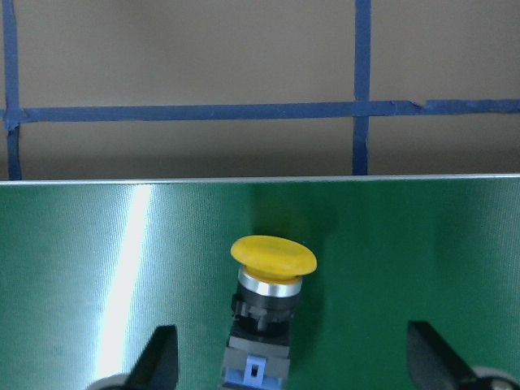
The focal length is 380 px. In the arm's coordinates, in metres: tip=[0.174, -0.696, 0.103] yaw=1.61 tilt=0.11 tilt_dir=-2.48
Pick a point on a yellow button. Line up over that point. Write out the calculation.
Yellow button: pixel (271, 259)
Going straight down, the gripper lands at: (289, 316)
Error right in the picture ≈ -0.007 m
Error up in the picture ≈ 0.027 m
Picture right, in the arm's axes = (cos(yaw), sin(yaw)) = (cos(1.61), sin(1.61)) = (-0.039, 0.999)
Picture up, in the arm's axes = (-sin(yaw), cos(yaw)) = (-0.999, -0.039)
Move = error right × picture right + error up × picture up = -0.007 × (-0.039, 0.999) + 0.027 × (-0.999, -0.039) = (-0.027, -0.008) m
Goal = tip + move = (0.174, -0.696) + (-0.027, -0.008) = (0.147, -0.704) m
Distance to move = √((-0.027)² + (-0.008)²) = 0.028 m
Lined up before moving (within 0.02 m)? 0.028 ≥ 0.02, so no
